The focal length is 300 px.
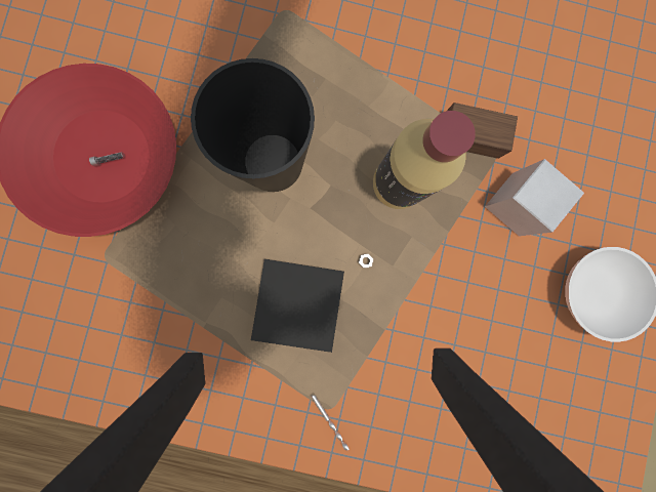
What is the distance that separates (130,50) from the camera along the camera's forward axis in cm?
32.0

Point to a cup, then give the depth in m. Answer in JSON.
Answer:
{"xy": [254, 122], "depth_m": 0.289}

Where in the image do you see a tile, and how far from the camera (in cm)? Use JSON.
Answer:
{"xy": [297, 305], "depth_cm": 30.5}

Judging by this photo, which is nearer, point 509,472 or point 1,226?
point 509,472

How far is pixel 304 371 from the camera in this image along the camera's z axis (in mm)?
311

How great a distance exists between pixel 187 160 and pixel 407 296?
0.887 feet

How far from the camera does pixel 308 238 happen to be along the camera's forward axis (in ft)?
1.041

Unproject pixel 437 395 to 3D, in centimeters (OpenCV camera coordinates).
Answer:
(11.3, 15.5, 31.6)

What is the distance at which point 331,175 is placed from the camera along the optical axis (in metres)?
0.321

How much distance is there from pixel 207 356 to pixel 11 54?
0.372 meters

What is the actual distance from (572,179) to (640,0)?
8.83 inches

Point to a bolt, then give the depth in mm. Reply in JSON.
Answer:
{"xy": [104, 159], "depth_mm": 302}

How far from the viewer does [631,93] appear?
339 mm

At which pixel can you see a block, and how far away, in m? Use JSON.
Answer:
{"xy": [534, 199], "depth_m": 0.279}

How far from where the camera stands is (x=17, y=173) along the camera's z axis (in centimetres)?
29.2

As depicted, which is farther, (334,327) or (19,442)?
(19,442)

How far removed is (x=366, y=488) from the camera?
0.723 metres

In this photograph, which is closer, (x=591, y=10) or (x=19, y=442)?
(x=591, y=10)

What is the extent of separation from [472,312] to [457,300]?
0.019 metres

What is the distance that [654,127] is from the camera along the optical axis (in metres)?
0.338

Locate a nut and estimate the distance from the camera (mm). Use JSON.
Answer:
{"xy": [370, 260], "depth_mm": 312}

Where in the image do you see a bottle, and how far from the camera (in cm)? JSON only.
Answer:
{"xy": [423, 159], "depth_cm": 21.5}

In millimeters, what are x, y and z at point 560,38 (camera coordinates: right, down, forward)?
(259, -231, 339)
